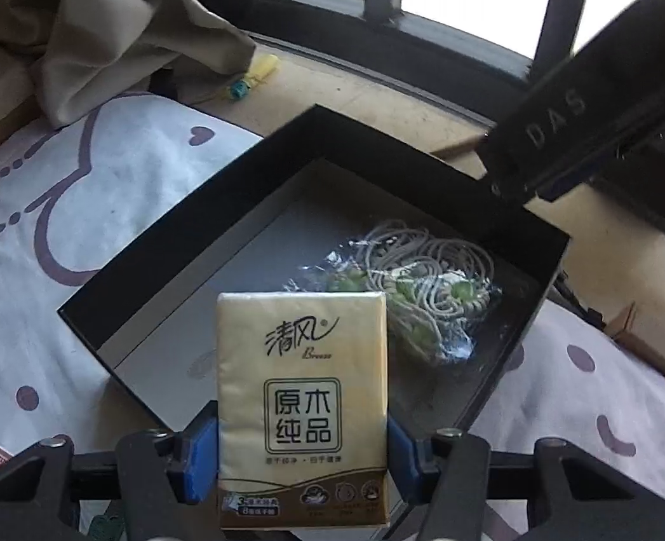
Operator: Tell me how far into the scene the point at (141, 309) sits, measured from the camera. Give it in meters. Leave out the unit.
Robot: 0.248
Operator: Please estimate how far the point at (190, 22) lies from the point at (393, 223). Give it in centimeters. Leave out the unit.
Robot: 30.6
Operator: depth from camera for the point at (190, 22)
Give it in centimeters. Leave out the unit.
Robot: 41.3
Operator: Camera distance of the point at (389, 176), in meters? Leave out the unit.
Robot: 0.290
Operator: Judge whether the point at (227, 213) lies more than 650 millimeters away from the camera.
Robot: no
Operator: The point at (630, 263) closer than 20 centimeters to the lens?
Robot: no
